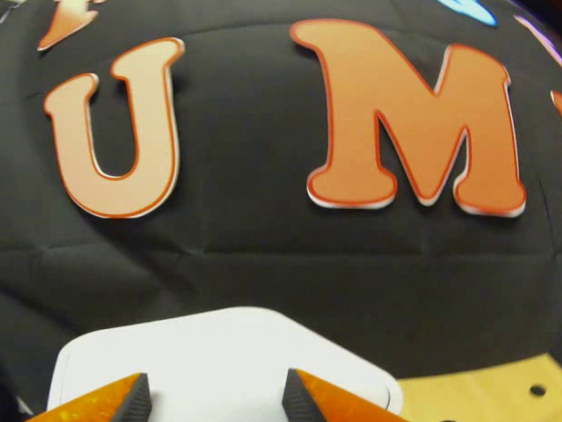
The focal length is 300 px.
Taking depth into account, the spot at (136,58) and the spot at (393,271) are 55.3 cm apart.
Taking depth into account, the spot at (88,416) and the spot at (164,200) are 38.8 cm apart.
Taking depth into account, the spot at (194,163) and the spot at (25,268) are 48.5 cm apart.
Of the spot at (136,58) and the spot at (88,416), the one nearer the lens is the spot at (88,416).
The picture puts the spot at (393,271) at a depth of 41.5 cm.
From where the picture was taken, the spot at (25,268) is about 45.0 cm away.
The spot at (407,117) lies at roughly 36.8 cm from the camera.
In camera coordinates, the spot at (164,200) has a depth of 42.2 cm.
